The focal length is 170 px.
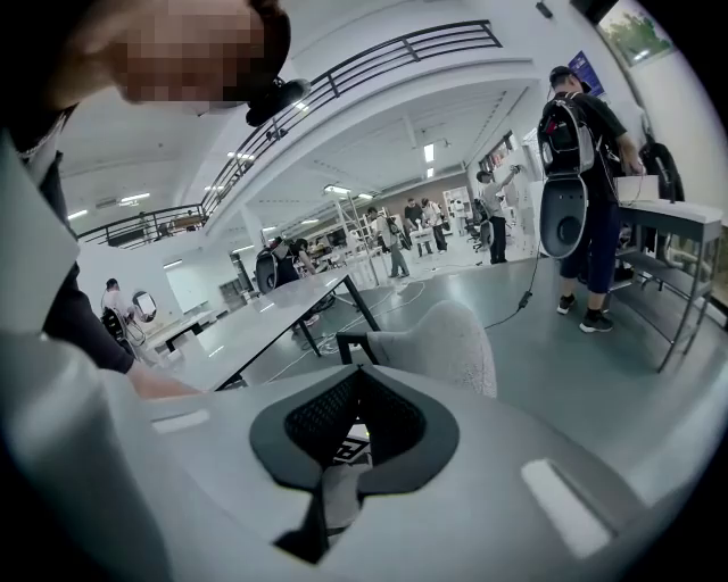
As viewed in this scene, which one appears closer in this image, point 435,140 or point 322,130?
point 322,130

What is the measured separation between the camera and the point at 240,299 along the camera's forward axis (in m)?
5.854

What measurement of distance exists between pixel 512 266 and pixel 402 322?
1.856 metres

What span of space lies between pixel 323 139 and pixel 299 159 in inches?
20.68

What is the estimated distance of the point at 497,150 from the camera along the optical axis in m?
3.186

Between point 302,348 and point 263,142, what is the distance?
12.424 ft

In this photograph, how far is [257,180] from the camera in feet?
8.618

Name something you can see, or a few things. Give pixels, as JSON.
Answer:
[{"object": "backpack", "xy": [580, 171]}, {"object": "chair", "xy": [449, 340]}, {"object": "long table", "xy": [267, 318]}]

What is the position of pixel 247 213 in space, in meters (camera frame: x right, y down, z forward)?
(-2.499, -1.604, 3.158)

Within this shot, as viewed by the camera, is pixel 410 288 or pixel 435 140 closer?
pixel 410 288

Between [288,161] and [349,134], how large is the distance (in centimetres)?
107.0

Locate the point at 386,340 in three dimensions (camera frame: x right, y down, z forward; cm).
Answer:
(5.8, 13.3, 41.5)

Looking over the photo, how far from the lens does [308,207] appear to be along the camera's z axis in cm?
507.8

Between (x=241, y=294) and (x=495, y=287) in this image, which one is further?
(x=241, y=294)

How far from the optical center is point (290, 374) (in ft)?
4.435

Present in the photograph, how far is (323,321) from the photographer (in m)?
2.197

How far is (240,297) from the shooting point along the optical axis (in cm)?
586.3

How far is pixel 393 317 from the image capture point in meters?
1.746
